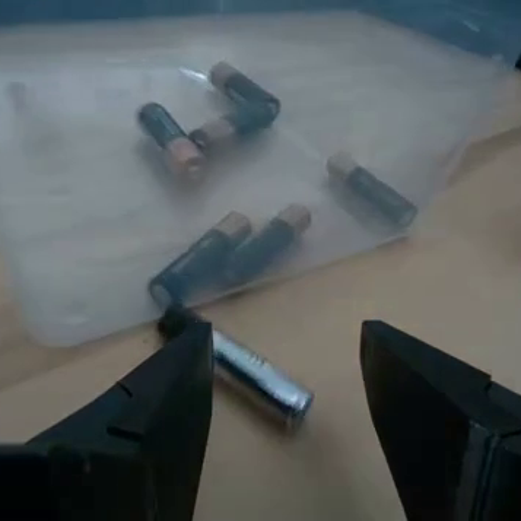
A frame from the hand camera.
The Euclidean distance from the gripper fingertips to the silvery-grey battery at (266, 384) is 0.014m.
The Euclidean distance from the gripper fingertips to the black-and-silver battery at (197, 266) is 0.041m.
